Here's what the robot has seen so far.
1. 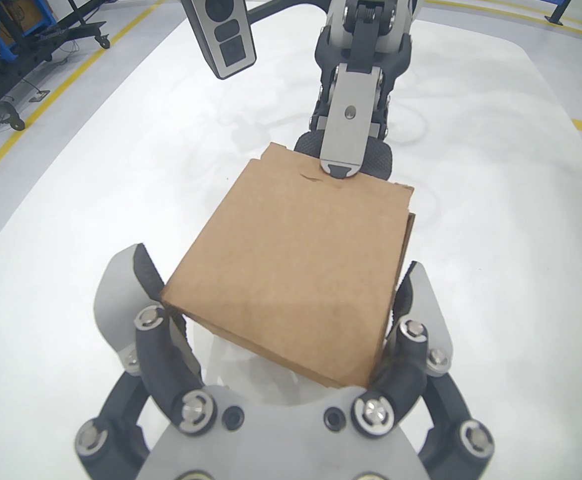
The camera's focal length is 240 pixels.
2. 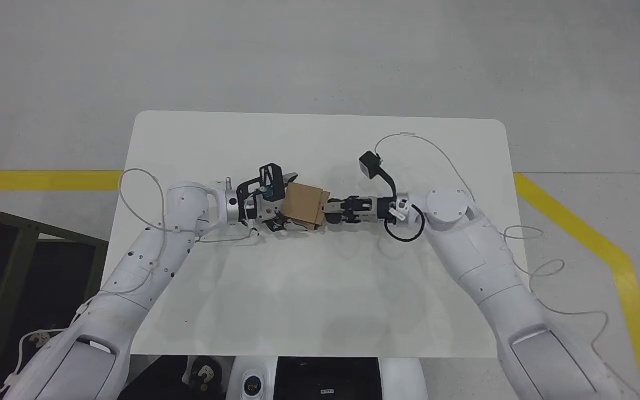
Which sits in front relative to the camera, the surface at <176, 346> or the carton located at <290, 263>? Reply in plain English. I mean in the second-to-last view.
The surface at <176, 346> is closest.
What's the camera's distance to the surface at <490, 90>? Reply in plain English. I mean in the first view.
Its depth is about 0.309 m.
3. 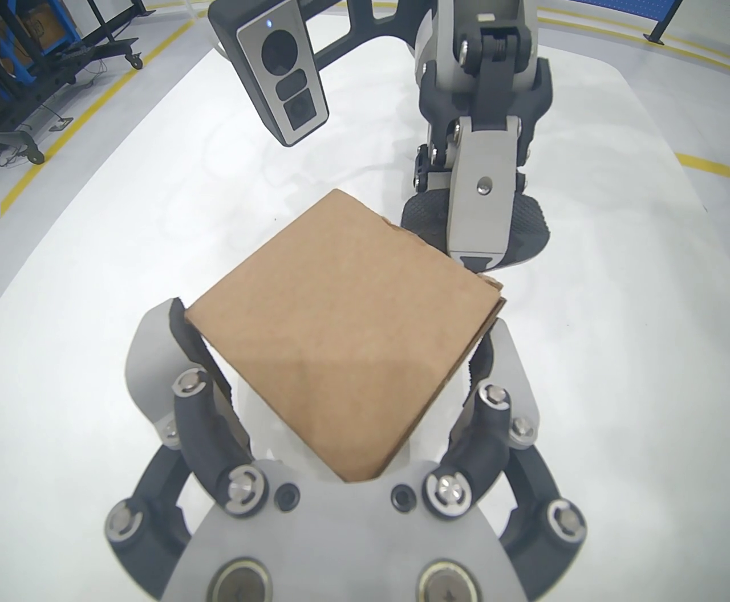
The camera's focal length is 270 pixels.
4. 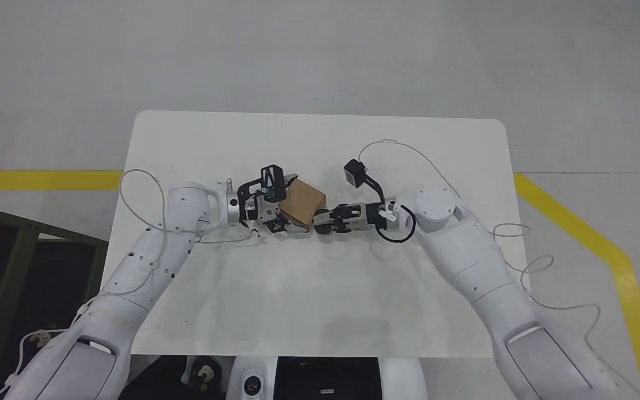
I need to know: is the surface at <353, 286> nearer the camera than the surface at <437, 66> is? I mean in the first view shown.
Yes
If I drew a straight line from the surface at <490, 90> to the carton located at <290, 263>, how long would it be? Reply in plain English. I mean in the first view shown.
0.396 m or so.
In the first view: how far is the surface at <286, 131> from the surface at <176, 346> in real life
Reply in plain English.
Just about 0.236 m.
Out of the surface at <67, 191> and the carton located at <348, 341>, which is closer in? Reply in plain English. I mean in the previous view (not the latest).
the carton located at <348, 341>
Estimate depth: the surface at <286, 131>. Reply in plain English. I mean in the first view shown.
0.255 m from the camera.
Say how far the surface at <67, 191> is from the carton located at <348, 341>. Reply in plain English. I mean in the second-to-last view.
approx 1.763 m
